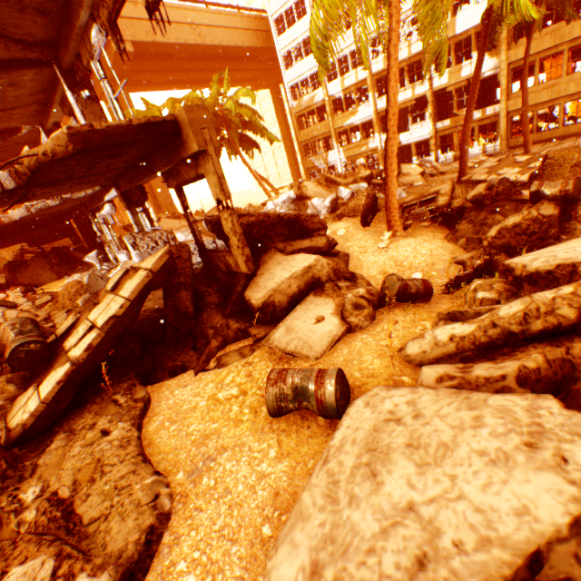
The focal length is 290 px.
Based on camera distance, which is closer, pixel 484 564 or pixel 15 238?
pixel 484 564

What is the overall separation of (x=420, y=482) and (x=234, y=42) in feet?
133

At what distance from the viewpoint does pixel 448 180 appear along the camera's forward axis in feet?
54.6

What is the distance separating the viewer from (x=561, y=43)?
18.1 metres

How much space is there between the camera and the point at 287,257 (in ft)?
21.2

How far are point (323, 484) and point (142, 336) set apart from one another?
18.1 ft

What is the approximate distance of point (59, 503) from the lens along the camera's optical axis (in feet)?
9.26

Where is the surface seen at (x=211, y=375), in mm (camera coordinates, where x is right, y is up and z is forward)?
(-1327, -1418, 4852)

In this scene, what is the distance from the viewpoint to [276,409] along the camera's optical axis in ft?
10.4

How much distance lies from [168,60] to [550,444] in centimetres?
4001

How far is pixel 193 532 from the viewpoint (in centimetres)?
242

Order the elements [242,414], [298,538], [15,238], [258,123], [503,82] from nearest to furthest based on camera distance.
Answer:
[298,538], [242,414], [15,238], [503,82], [258,123]

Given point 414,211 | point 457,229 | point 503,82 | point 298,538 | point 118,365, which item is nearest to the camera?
point 298,538

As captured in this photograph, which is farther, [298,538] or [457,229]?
[457,229]

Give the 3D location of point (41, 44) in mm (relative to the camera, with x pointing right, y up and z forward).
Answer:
(-5626, 5565, 6559)

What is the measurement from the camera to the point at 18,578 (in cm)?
209

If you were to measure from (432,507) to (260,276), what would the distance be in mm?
5144

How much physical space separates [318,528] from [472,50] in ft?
98.4

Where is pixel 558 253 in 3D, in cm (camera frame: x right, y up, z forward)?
(412, 56, 446)

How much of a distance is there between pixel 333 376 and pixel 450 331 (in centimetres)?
159

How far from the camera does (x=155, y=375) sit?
528cm

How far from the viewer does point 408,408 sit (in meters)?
2.34

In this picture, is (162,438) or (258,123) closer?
(162,438)
